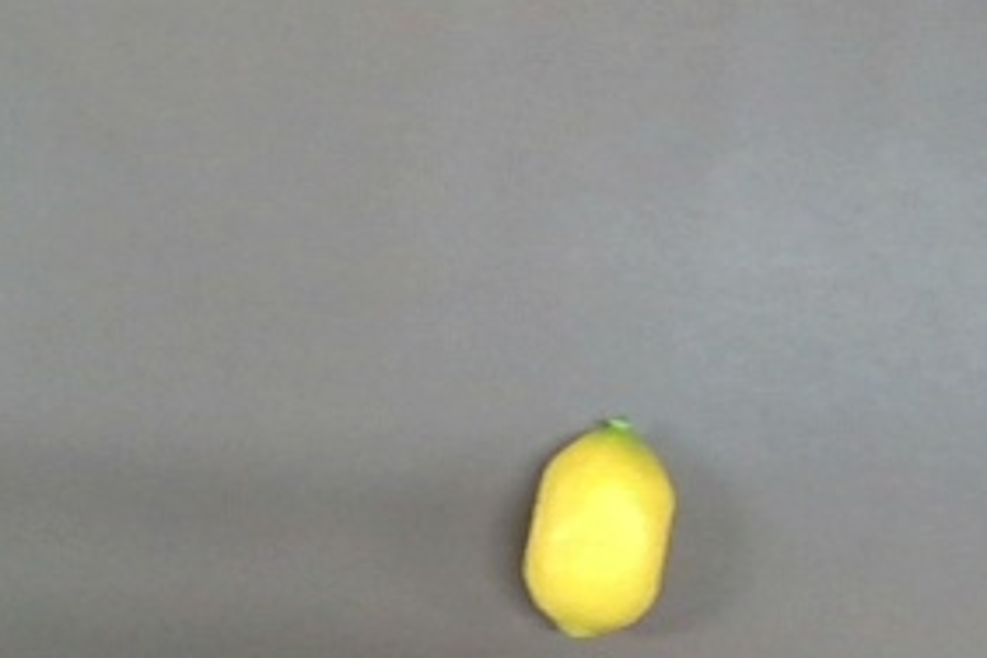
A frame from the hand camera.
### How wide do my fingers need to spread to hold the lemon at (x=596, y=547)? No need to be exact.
6 centimetres

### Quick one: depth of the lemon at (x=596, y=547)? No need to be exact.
55 centimetres

